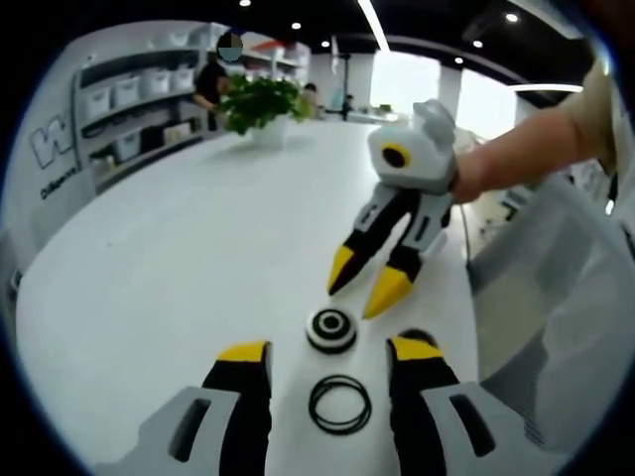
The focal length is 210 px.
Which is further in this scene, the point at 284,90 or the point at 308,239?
the point at 284,90

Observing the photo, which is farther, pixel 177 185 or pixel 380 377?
pixel 177 185

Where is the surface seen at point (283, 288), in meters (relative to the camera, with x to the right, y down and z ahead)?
(-0.044, 0.047, 0.218)

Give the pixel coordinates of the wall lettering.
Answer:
[51, 144]

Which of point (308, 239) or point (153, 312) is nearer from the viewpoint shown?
point (153, 312)

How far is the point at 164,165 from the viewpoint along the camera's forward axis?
25.77 inches

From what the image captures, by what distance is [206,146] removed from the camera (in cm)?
84.6

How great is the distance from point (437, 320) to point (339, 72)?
5.007 m

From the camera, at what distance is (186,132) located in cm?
176.8

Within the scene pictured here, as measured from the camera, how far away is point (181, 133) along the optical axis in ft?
5.610

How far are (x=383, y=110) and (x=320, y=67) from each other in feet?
5.812

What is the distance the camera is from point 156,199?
39.2 cm

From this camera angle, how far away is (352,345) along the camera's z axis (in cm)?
16.8

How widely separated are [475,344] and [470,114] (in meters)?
5.504

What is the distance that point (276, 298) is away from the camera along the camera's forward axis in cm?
20.7

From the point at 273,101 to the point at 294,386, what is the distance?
0.757 metres

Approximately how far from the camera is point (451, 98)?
3.326m

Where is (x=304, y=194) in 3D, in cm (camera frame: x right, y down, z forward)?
(-3.9, -9.3, 39.4)
